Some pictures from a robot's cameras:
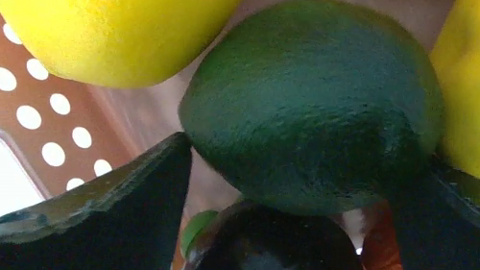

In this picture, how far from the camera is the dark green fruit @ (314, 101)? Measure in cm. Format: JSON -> {"answer_cm": 9.2}
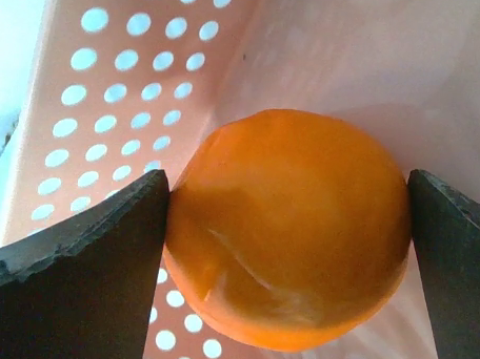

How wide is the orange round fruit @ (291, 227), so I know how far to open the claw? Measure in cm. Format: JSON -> {"answer_cm": 6.9}
